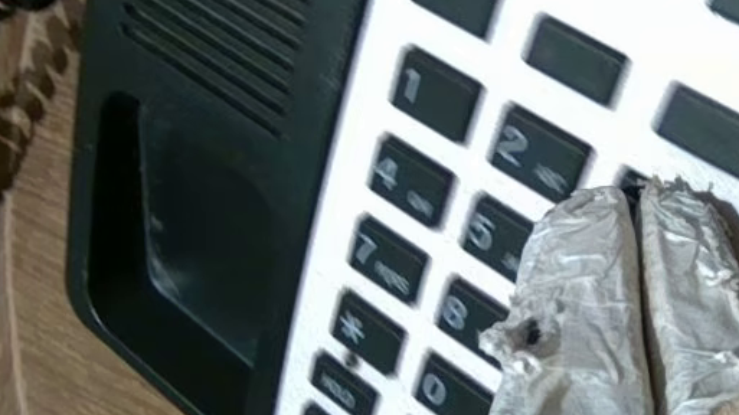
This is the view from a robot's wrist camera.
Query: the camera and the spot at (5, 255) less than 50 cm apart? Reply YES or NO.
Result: YES
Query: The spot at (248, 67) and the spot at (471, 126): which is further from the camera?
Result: The spot at (248, 67)
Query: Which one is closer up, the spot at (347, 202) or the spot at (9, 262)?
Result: The spot at (347, 202)
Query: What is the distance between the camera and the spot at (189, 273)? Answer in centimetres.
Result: 21.8 cm
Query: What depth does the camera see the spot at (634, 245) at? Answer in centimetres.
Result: 10.7 cm
